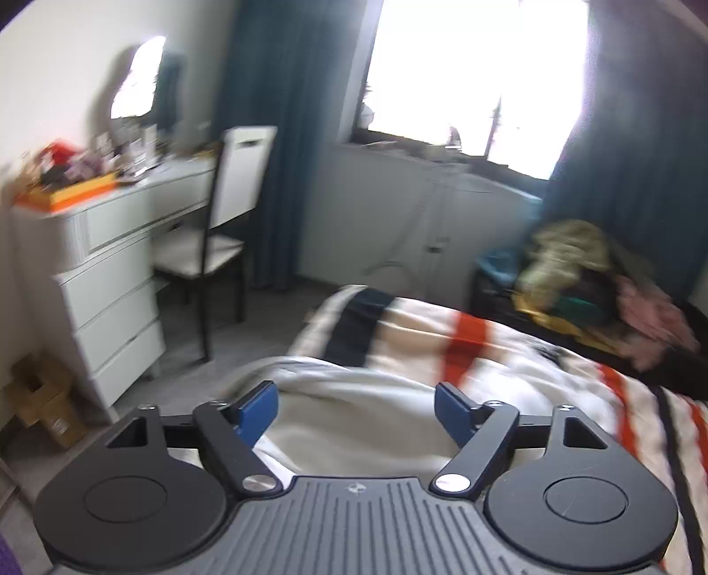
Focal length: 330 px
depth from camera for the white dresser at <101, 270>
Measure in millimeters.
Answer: 753 mm
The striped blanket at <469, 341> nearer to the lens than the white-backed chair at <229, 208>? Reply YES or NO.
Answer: YES
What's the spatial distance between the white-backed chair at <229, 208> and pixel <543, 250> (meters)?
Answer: 1.363 m
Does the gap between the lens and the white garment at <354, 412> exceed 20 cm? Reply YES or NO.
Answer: YES
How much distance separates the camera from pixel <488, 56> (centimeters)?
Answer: 129.8 cm
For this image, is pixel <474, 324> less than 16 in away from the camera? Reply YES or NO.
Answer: NO
